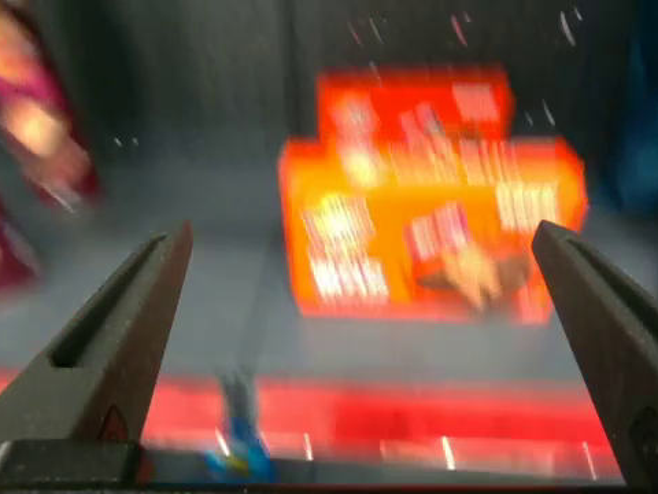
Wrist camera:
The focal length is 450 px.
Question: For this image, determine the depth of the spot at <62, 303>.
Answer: 34.4 cm

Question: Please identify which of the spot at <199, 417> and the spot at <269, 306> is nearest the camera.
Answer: the spot at <199, 417>

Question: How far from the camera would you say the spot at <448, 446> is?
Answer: 27.9 cm

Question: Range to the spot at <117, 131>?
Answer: 52.2 cm

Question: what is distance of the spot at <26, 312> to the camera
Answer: 34.0 cm

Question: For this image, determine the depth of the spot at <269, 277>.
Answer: 35.8 cm

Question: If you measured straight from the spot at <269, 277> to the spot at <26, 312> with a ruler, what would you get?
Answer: 18.5 cm

